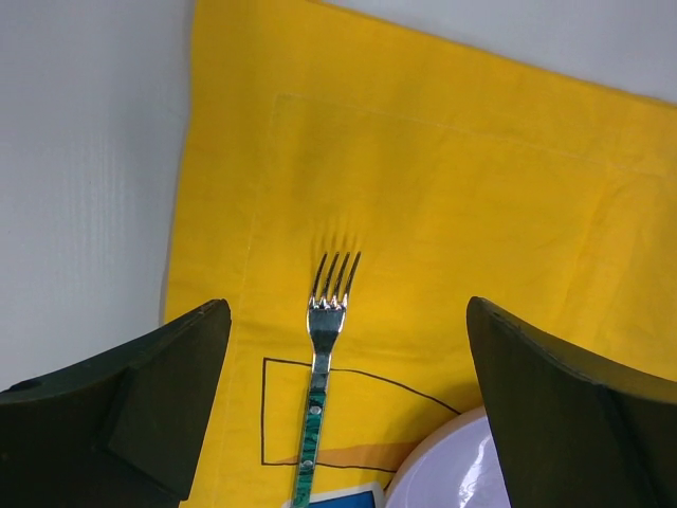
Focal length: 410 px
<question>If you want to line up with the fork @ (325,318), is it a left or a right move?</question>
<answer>left</answer>
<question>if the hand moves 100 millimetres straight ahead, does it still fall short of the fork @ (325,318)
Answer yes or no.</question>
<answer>no</answer>
